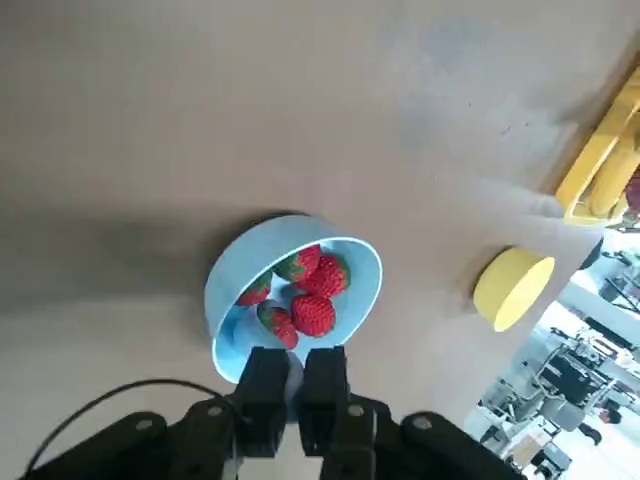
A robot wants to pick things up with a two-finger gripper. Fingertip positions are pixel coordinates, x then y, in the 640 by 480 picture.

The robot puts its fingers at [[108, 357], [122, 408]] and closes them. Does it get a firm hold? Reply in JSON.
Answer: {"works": true}

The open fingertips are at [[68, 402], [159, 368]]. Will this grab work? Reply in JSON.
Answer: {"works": false, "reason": "slips"}

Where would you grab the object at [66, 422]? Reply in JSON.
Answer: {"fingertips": [[116, 368], [123, 396]]}

